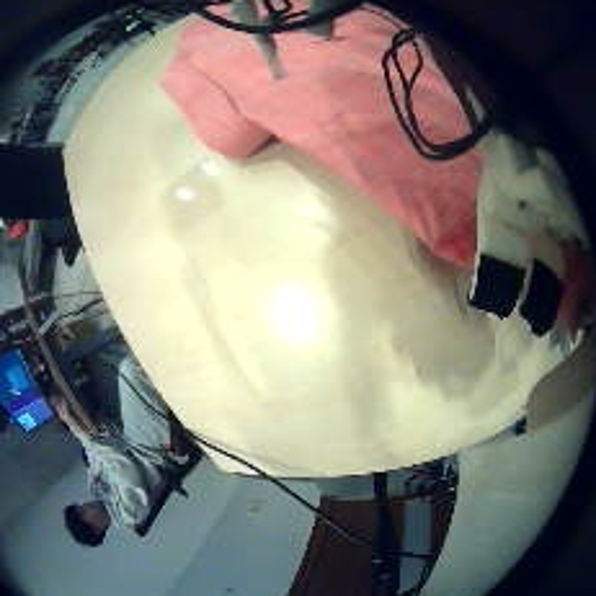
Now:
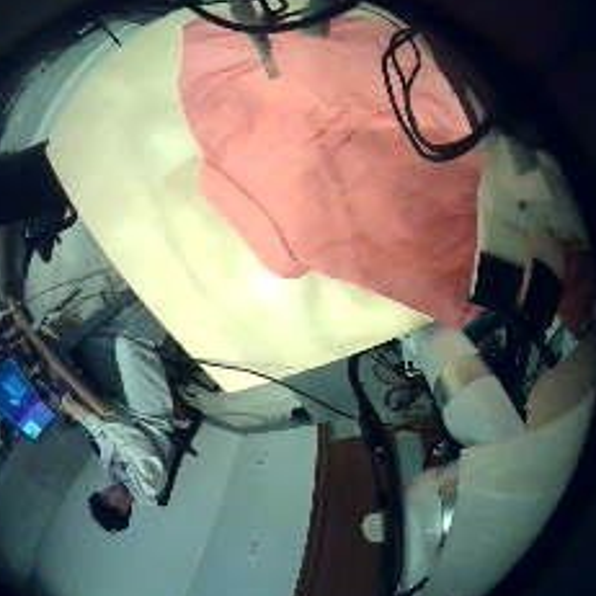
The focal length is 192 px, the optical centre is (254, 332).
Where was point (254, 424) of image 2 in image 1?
hidden
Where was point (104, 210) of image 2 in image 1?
[109, 229]
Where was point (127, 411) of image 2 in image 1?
[121, 436]
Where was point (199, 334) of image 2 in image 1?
[195, 404]
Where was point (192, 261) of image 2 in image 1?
[192, 317]
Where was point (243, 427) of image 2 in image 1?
hidden
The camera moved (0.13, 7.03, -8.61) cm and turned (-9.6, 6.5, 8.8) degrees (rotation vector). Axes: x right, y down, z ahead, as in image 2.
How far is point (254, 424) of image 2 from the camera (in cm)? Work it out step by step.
In image 1: hidden, so can't triangulate
Depth by eye ≈ 185.2 cm
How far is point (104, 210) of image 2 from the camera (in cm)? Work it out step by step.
In image 1: (109, 229)
Lens distortion: too large to triangulate
Depth by eye ≈ 24.4 cm
